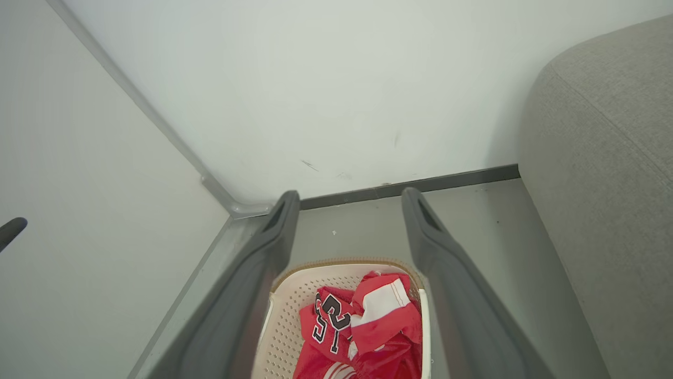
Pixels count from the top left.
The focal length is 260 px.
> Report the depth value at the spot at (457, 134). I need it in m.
0.595 meters
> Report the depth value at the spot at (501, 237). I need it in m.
0.557 meters
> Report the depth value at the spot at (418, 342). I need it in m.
0.365 meters
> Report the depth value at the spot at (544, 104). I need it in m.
0.377 meters
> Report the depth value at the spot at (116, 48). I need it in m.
0.610 meters
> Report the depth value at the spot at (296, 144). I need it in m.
0.714 meters
